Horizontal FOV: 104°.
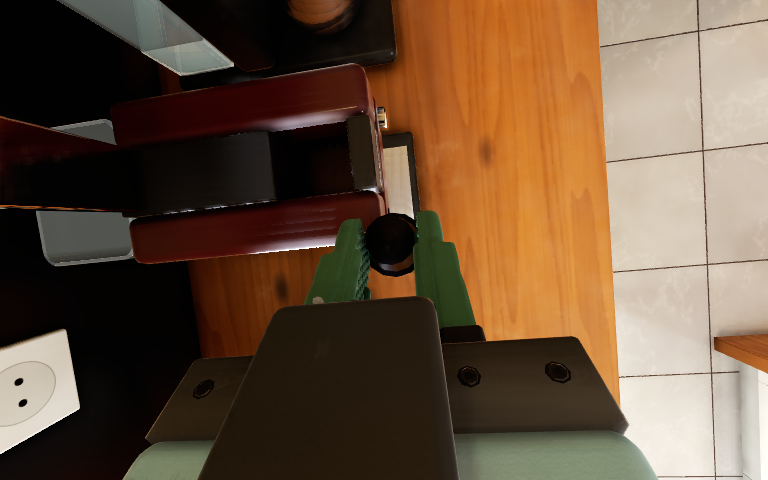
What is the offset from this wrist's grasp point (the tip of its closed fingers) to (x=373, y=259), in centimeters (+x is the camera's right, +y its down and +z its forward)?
(-0.9, 1.1, -0.8)

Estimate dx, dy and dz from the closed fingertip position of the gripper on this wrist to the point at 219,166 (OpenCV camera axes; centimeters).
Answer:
(-11.9, -5.0, 5.2)

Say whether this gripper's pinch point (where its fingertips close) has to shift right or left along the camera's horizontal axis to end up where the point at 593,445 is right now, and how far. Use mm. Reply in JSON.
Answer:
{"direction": "right", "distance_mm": 31}

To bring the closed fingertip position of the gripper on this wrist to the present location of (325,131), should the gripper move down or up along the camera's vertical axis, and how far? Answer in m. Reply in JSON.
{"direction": "up", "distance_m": 0.079}

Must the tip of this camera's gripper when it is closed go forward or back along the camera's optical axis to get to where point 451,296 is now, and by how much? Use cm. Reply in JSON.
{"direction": "back", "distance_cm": 6.2}

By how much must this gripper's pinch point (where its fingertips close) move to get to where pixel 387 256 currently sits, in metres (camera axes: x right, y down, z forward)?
(-0.003, 0.009, -0.015)

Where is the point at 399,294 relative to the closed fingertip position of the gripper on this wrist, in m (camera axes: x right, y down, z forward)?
(0.019, 0.081, 0.285)

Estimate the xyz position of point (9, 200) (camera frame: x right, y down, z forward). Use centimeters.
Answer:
(-17.4, -1.8, 14.0)

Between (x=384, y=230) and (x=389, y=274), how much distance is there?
0.03 m

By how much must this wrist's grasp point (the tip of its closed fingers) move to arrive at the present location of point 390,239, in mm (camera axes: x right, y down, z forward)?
(-1, 1, -16)

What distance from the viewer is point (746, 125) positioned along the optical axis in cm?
116.3

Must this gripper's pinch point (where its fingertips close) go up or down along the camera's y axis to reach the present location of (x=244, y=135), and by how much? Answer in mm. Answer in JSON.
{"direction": "up", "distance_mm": 70}

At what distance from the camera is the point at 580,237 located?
1.345ft

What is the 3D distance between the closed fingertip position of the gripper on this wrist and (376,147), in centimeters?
9.2

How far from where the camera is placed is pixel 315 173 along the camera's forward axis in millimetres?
249

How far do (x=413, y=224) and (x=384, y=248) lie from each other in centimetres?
3.2

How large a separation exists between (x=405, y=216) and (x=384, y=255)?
3.4cm

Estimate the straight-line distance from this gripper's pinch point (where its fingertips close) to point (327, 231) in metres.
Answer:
0.06

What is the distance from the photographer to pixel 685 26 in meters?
1.16

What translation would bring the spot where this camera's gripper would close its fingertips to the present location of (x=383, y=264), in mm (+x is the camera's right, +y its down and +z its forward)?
(-4, 13, -11)
